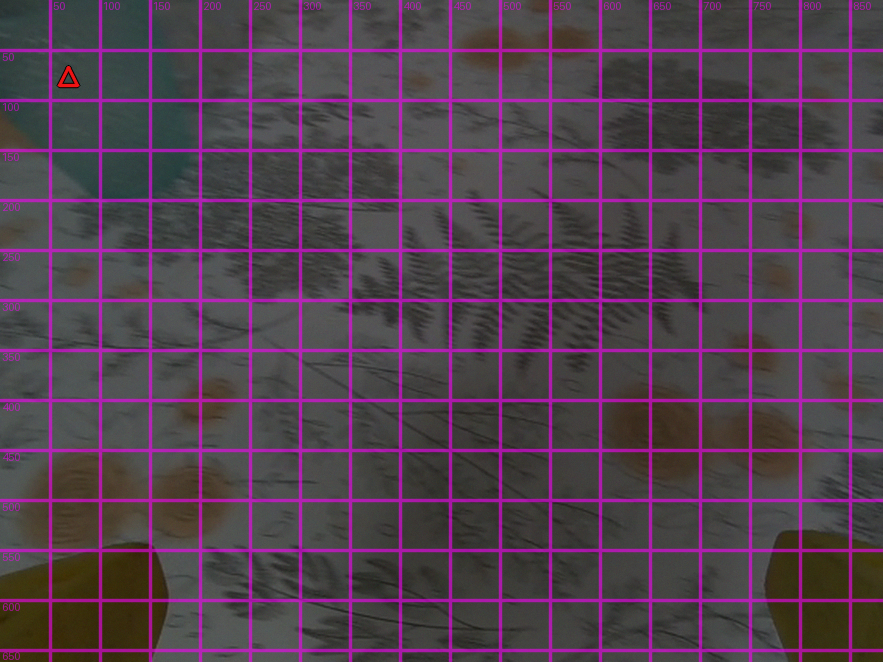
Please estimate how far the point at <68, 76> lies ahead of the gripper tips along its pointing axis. 6.8 in
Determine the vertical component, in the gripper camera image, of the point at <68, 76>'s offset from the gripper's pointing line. up: 2.6 in
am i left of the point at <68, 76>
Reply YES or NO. NO
